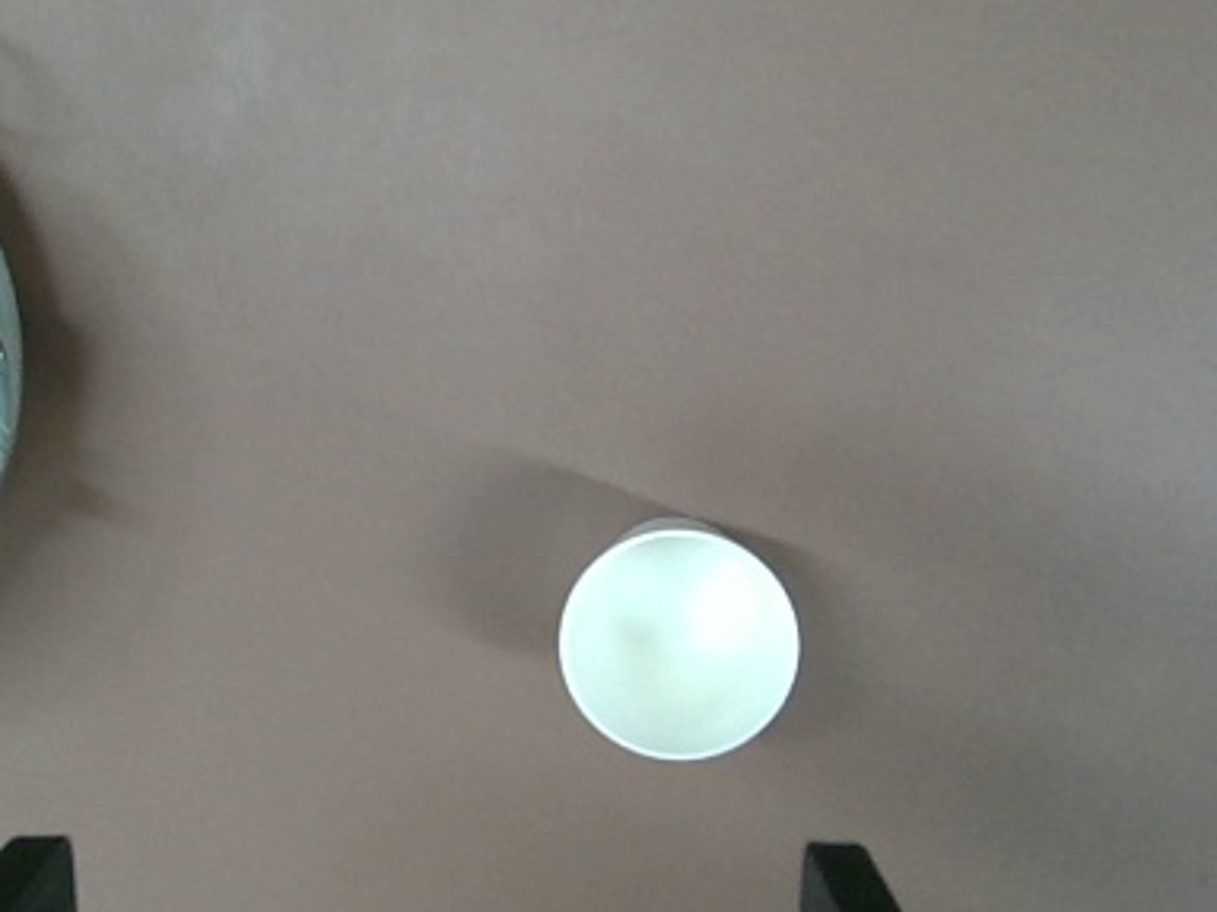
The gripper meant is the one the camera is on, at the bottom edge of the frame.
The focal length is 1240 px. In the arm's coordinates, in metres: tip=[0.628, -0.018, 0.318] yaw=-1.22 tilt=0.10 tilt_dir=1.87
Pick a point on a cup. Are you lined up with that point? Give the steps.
Cup: at (678, 643)
Where the gripper would land: (569, 532)
Error right in the image ≈ 0.040 m
Error up in the image ≈ -0.030 m
Image right, in the arm's axes = (cos(yaw), sin(yaw)) = (cos(-1.22), sin(-1.22)) = (0.344, -0.939)
Image up, in the arm's axes = (-sin(yaw), cos(yaw)) = (0.939, 0.344)
Move = error right × image right + error up × image up = 0.040 × (0.344, -0.939) + (-0.030) × (0.939, 0.344) = (-0.014, -0.048) m
New position = tip + move = (0.628, -0.018) + (-0.014, -0.048) = (0.614, -0.066) m
Length of the move = √((-0.014)² + (-0.048)²) = 0.050 m
Lined up (within 0.02 m)? 0.050 ≥ 0.02, so no
